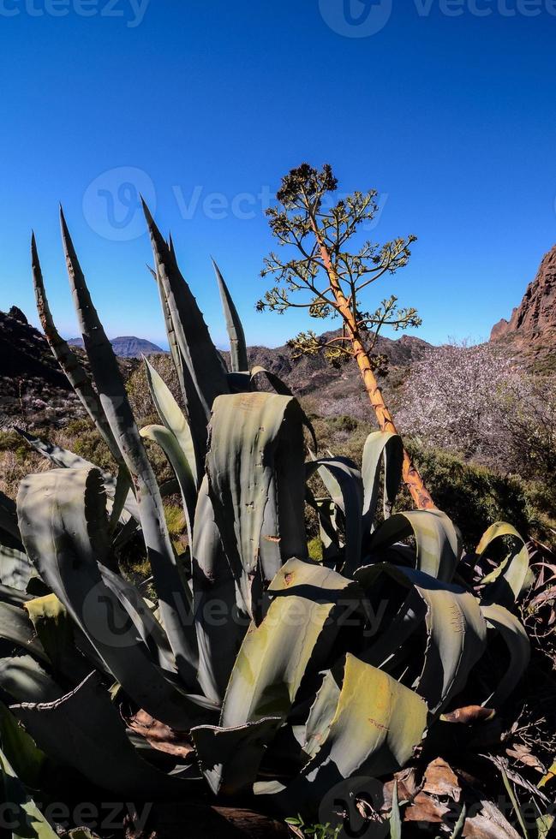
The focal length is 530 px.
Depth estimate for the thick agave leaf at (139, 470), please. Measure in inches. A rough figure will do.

55

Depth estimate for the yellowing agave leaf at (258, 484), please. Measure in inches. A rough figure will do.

47

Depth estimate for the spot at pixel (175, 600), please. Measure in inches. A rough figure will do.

55

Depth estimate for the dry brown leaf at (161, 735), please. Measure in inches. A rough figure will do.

55

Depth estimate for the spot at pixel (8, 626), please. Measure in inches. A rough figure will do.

52

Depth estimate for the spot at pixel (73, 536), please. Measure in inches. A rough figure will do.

47

